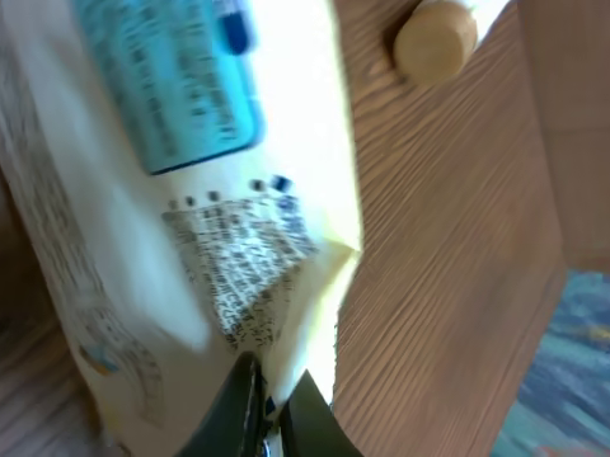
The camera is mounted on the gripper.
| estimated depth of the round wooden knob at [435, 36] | 271mm. |
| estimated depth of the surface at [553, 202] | 553mm. |
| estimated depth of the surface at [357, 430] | 299mm. |
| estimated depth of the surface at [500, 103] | 433mm. |
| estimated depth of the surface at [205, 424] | 62mm. |
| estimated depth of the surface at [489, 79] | 415mm. |
